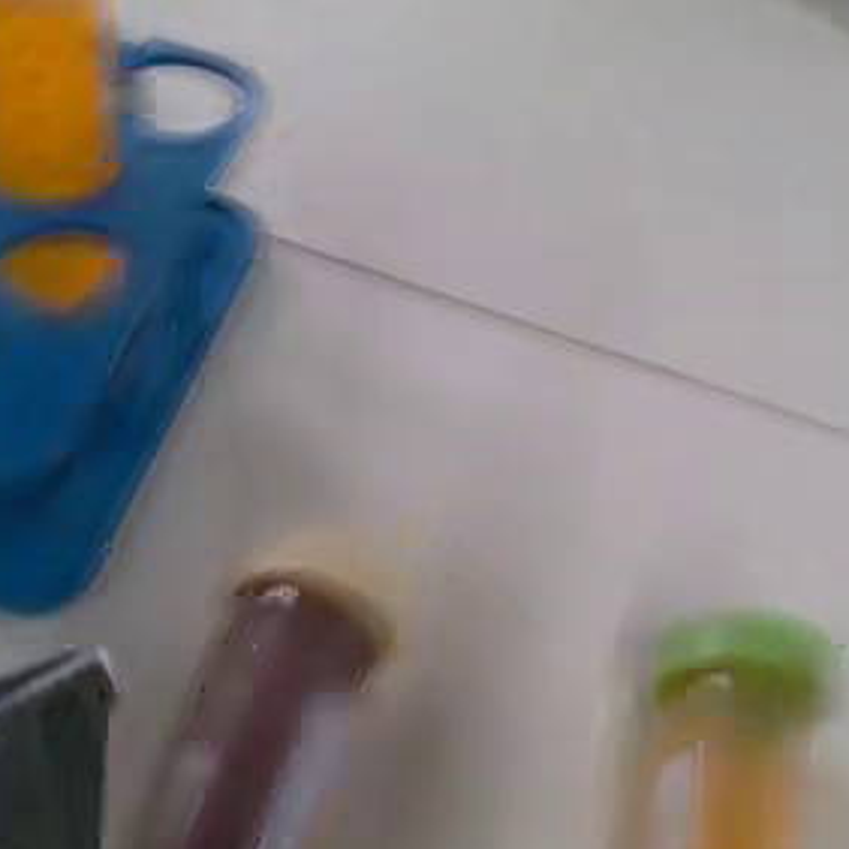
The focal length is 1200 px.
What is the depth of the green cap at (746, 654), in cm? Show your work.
Actual size ≈ 1.8 cm
Edges: (741, 700), (751, 613)
Size in the image = √((751 − 741)² + (700 − 613)²) = 88 px
Distance from the camera = focal length × actual size ÷ size in the image = 1200 × 1.8 ÷ 88 = 24.5 cm
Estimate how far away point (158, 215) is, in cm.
24.3
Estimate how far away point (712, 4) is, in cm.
42.3
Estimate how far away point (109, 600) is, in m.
0.233
